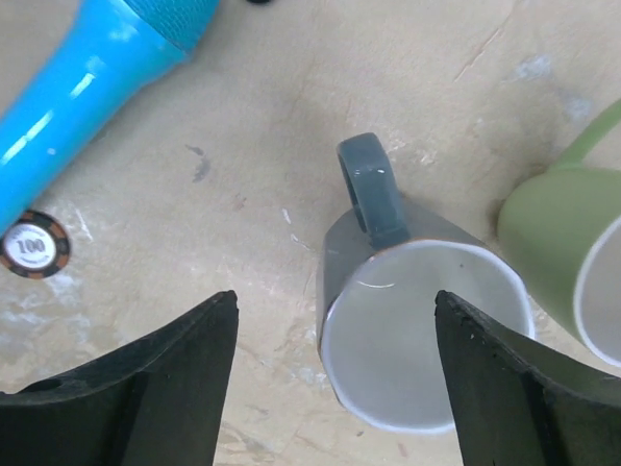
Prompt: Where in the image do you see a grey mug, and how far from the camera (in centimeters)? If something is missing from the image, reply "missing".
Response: [411, 334], 17.7 centimeters

